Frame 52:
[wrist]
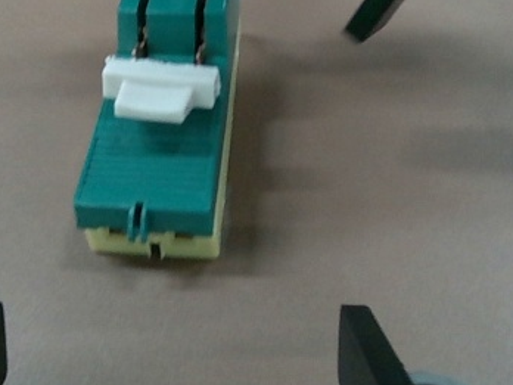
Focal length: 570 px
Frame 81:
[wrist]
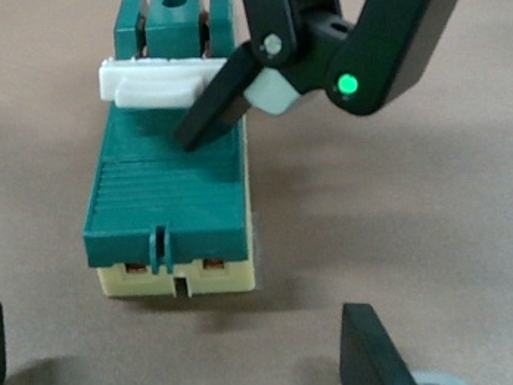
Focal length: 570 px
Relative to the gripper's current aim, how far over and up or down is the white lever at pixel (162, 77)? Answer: Left 0.3 centimeters, then up 7.5 centimeters
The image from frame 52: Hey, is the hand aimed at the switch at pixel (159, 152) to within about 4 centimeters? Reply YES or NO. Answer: NO
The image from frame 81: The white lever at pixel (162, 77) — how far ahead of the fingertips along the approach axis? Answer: 0.7 centimeters
